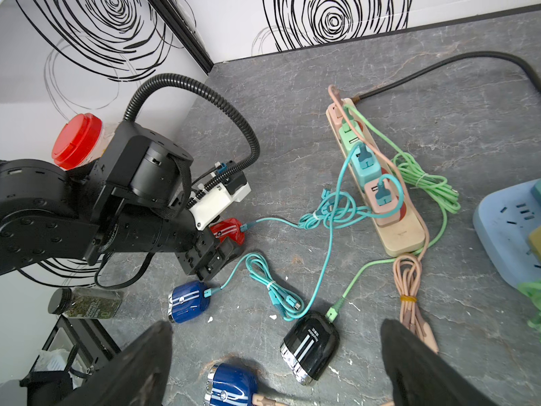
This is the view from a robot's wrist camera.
* **planar end effector move to the black shaver located at [311, 342] (m):** right by 0.040, then down by 0.171
* **range to the power strip located at [405, 239] from gripper tips (m):** 0.230
